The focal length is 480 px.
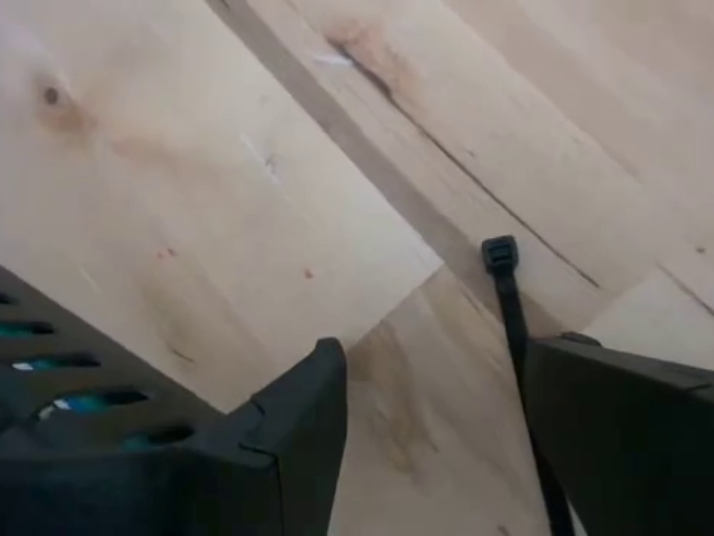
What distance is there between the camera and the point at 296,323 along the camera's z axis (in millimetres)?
115

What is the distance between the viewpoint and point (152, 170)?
12.9 cm

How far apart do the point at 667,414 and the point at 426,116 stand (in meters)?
0.081

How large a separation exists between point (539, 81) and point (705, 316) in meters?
0.063

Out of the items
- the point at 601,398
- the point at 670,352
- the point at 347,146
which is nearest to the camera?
the point at 601,398

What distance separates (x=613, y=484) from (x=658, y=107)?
8.1 cm

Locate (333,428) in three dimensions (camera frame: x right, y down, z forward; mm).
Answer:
(-4, 29, 88)

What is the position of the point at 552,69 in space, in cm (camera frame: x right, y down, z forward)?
(4.6, -4.6, 10.9)

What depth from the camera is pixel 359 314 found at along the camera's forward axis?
0.112 metres

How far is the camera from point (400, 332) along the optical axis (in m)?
0.109

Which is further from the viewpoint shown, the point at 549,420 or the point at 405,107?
the point at 405,107

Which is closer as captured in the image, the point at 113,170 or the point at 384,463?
the point at 384,463

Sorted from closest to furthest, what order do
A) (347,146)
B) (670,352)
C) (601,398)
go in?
1. (601,398)
2. (670,352)
3. (347,146)

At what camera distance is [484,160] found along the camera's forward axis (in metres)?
0.110

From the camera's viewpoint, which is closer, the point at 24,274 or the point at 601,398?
the point at 601,398

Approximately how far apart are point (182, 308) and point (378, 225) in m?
0.053

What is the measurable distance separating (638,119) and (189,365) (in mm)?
119

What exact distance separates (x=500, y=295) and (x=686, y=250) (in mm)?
40

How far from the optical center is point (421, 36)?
117mm

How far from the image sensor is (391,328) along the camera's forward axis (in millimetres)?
110

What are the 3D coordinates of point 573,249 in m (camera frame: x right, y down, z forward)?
(0.048, -0.004, 0.103)

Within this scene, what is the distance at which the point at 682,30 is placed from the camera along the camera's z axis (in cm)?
10.4

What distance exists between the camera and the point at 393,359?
0.109m
